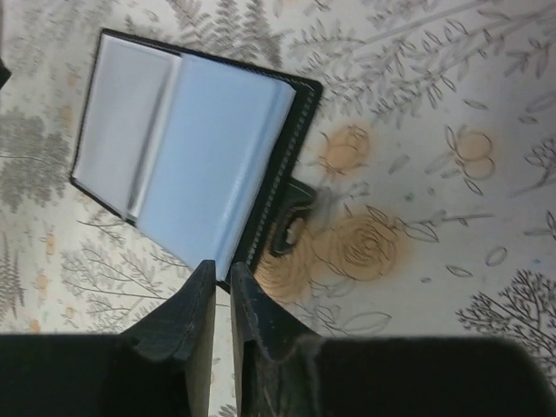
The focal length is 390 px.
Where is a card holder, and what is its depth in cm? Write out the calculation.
Position in the image: (197, 117)
Opposite edges: (173, 253), (222, 58)
Size in pixels = √((222 − 173)² + (253 − 58)²) = 201 px
True size ≈ 10.1 cm
Distance from the camera = focal length × true size ÷ size in pixels = 390 × 10.1 ÷ 201 = 19.6 cm
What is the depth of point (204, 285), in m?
0.119
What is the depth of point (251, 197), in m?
0.179
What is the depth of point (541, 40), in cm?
12.0
